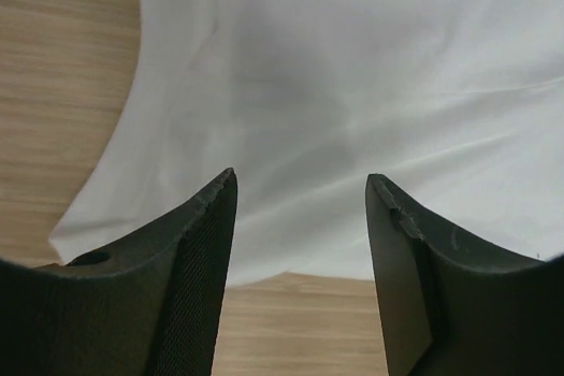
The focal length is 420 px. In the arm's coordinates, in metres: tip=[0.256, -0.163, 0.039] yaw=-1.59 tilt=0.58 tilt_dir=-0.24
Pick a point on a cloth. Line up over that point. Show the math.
Cloth: pixel (445, 30)
Going straight down, the gripper lands at: (295, 153)
Offset right in the image ~ 0.059 m
Offset up in the image ~ 0.050 m
Image right, in the arm's axes = (cos(yaw), sin(yaw)) = (cos(-1.59), sin(-1.59)) = (-0.019, -1.000)
Image up, in the arm's axes = (-sin(yaw), cos(yaw)) = (1.000, -0.019)
Move = offset right * image right + offset up * image up = 0.059 * (-0.019, -1.000) + 0.050 * (1.000, -0.019) = (0.049, -0.060) m
New position = tip + move = (0.256, -0.163) + (0.049, -0.060) = (0.305, -0.223) m
Length of the move = sqrt(0.049**2 + (-0.060)**2) = 0.077 m
Already lined up (within 0.02 m)? 0.077 >= 0.02, so no
